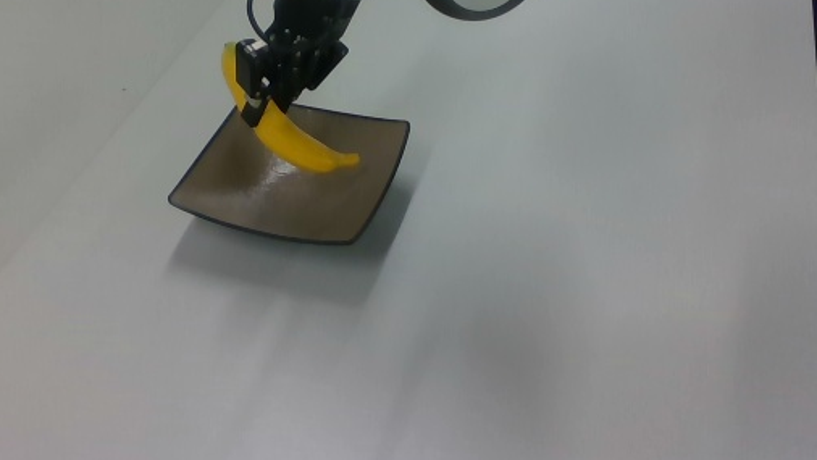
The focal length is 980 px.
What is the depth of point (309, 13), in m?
0.901
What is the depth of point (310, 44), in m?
0.958
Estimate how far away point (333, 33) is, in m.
0.920
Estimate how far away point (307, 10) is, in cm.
90.0
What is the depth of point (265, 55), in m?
0.955
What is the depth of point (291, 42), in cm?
93.7
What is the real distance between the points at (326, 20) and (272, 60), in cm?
7.4
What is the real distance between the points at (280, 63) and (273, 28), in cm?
4.0
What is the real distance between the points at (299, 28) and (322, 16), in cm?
2.5
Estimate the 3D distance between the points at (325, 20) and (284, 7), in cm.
4.0
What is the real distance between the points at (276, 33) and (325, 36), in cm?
4.6
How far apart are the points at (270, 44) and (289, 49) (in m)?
0.024
